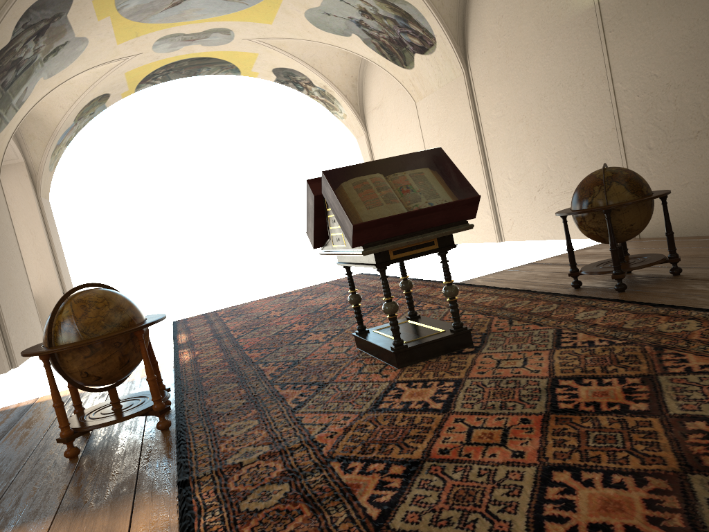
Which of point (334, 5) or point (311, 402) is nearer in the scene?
point (311, 402)

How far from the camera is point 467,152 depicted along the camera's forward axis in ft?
51.1

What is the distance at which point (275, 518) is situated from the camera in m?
3.32

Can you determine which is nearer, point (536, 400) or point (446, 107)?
point (536, 400)

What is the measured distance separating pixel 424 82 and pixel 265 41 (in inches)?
217

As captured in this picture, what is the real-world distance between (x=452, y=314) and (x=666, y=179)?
5.90 meters

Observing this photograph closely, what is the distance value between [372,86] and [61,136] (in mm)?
10176

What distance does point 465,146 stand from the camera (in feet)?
51.2

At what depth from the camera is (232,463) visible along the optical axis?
13.9ft

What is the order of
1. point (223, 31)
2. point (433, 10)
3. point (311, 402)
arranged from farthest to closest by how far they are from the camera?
point (223, 31), point (433, 10), point (311, 402)

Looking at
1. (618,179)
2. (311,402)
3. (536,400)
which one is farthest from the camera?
(618,179)

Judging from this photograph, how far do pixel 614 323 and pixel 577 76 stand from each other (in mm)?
7203

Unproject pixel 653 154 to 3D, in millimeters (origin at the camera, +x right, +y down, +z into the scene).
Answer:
(4823, -2004, 9911)

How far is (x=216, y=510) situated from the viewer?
3589mm

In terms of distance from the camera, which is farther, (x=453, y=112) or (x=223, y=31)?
(x=223, y=31)

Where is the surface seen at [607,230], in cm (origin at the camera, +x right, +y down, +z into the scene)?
(289, -55, 701)

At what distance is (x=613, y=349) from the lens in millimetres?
4859

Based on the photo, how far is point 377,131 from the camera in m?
21.3

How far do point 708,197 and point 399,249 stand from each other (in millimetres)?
6023

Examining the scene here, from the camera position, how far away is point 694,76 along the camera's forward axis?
29.0 ft

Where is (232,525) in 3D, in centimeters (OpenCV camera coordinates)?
(-67, 135, 335)

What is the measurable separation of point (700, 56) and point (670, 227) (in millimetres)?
3292

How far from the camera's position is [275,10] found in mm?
16431
